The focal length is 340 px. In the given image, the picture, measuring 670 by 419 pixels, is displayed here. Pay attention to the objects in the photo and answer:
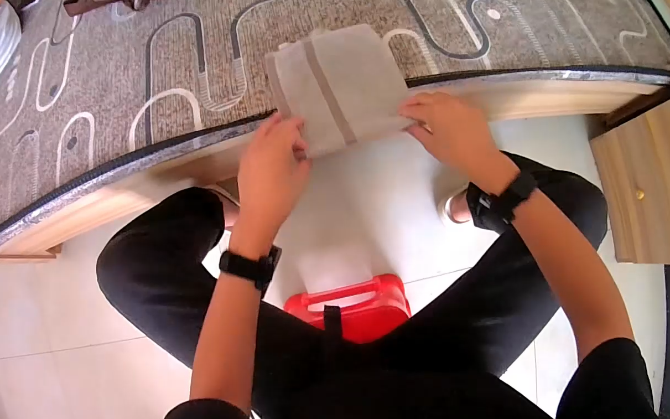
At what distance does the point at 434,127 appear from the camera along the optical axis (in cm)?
36.0

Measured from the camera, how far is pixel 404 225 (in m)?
0.846

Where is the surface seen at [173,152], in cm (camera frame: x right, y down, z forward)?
(-24.1, -9.4, 47.1)

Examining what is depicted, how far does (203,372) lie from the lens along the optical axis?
1.001 ft

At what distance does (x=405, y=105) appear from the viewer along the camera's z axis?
39.2 cm

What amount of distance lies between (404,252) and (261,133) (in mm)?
557

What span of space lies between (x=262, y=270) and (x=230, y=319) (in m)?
0.062

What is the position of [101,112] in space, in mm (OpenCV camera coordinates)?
(-404, -191, 482)

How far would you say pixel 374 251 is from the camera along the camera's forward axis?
840mm

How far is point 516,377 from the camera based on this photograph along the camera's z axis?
0.720m

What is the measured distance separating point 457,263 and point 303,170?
58.2 cm

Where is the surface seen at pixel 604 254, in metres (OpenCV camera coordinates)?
(0.814, 0.094, 0.783)

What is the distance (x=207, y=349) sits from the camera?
31.7 centimetres

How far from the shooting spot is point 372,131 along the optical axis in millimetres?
431

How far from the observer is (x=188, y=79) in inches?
18.84

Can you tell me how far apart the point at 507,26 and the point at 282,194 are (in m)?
0.481

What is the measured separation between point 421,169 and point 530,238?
21.40 inches
